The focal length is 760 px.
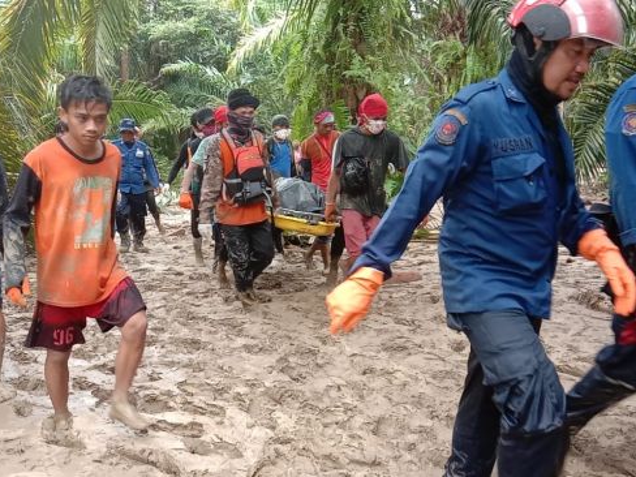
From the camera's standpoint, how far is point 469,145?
243 centimetres

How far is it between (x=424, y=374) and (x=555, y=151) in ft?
7.94

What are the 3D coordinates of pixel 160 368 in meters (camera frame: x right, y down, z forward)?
(-1.03, 0.85, 4.96)

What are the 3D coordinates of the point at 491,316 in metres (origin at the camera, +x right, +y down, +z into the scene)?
(0.55, 0.25, 2.42)

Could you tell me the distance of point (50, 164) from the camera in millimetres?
3537

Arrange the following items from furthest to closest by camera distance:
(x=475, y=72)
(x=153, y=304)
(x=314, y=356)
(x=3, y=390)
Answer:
(x=475, y=72)
(x=153, y=304)
(x=314, y=356)
(x=3, y=390)

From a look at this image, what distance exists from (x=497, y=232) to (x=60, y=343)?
7.28 ft

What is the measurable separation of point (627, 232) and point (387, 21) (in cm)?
629

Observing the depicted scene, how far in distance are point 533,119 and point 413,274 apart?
16.5 feet

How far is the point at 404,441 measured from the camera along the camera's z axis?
12.2 feet

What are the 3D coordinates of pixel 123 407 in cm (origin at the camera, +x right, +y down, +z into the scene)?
(-95, 82, 369)

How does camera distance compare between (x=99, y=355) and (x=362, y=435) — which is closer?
(x=362, y=435)

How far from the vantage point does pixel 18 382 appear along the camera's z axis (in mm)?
4650

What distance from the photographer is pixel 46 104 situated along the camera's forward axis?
633cm

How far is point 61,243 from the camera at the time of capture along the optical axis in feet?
11.8

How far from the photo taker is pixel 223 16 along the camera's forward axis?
20.8 meters

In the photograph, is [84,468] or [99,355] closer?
[84,468]

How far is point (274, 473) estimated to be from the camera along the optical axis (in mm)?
3399

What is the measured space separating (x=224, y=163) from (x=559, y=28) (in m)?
4.32

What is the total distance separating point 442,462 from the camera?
351 cm

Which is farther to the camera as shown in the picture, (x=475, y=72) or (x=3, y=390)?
(x=475, y=72)

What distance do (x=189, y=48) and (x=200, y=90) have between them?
146cm

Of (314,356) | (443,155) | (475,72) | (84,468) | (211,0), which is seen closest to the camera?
(443,155)
